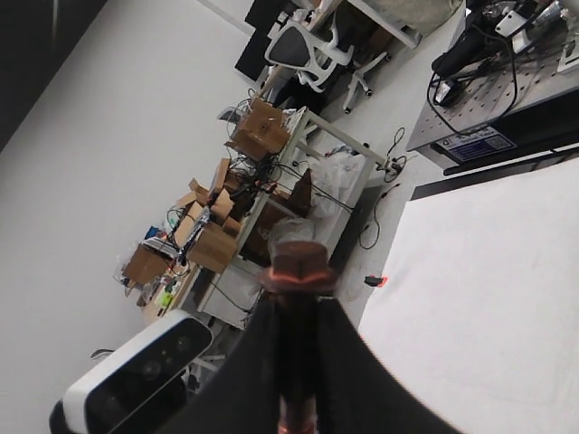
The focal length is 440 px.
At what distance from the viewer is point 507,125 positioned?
67.9 cm

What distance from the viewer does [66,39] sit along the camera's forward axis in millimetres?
4326

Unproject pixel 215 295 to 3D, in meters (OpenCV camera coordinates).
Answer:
(-0.488, 0.589, 2.738)

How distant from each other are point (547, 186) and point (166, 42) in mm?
4700

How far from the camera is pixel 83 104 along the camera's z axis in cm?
423.2

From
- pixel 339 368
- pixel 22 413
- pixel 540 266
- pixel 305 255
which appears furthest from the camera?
pixel 22 413

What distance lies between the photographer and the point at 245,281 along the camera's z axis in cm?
277.3

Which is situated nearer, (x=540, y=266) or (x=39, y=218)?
(x=540, y=266)

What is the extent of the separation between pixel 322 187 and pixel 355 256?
51.8cm

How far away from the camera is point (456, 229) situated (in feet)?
2.291

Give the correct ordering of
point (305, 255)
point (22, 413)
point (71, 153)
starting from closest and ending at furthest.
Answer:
point (305, 255) < point (22, 413) < point (71, 153)

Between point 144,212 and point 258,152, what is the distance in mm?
1934

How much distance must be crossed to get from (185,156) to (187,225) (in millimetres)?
1775

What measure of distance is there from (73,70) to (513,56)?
4.469m

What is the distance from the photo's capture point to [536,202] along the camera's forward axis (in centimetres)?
58.4

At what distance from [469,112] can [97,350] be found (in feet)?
12.861

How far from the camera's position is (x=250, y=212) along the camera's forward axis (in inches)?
99.21

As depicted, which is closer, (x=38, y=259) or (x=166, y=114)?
(x=38, y=259)

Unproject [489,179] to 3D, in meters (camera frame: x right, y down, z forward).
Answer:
(0.299, -0.030, 0.692)

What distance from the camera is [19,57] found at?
409.0 cm

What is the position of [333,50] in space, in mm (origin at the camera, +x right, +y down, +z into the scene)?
(338, -1326, 3989)

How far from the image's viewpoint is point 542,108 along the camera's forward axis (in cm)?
61.3
